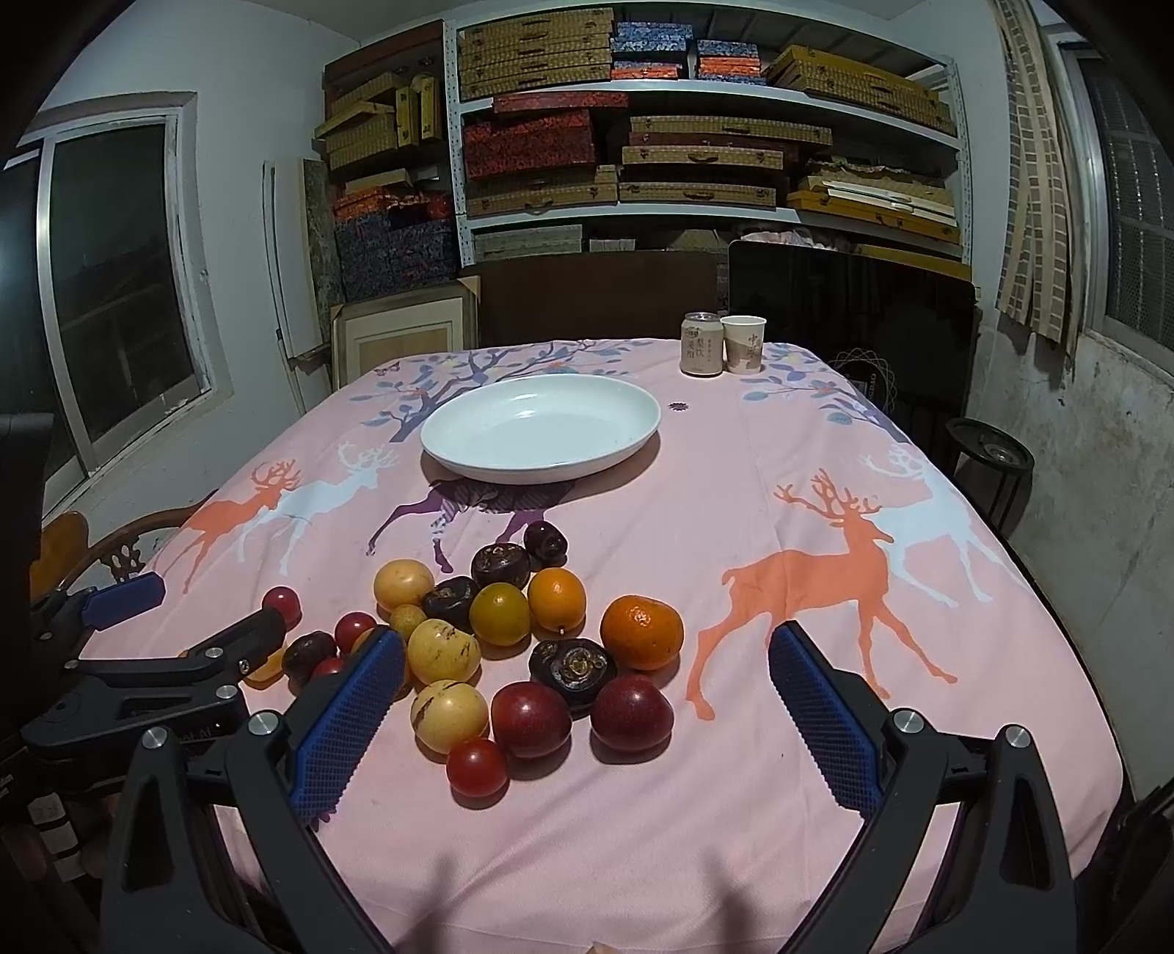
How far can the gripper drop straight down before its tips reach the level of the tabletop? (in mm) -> roughly 111 millimeters
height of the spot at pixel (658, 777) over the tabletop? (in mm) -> roughly 0 millimeters
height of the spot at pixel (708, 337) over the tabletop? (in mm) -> roughly 65 millimeters
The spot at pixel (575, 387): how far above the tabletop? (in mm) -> roughly 24 millimeters
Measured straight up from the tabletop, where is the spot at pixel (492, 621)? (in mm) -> roughly 21 millimeters
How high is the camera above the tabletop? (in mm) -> roughly 212 millimeters
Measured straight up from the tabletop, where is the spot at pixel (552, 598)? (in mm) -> roughly 23 millimeters
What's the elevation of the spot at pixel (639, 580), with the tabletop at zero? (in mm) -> roughly 0 millimeters
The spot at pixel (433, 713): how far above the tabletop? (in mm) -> roughly 25 millimeters
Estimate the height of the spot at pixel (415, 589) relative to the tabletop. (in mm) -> roughly 17 millimeters
